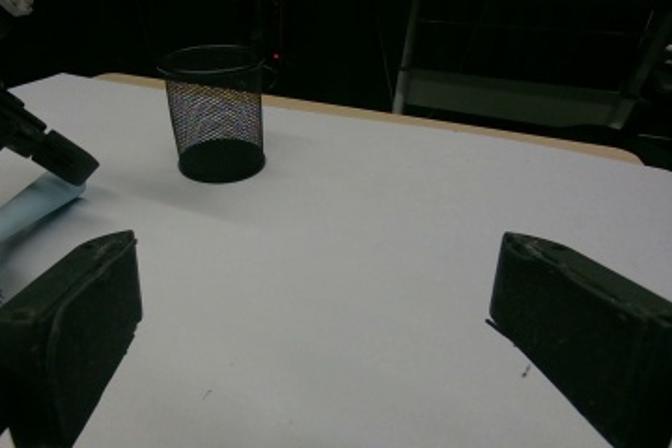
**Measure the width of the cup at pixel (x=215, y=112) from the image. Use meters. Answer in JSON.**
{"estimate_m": 0.077}

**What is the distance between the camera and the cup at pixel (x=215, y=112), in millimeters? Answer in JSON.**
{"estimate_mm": 323}

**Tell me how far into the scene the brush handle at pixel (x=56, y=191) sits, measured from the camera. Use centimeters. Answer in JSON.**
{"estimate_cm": 30.8}

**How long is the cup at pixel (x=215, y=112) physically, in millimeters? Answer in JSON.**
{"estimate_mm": 128}

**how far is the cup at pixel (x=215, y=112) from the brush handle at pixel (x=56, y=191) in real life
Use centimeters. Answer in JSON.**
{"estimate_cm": 13.5}

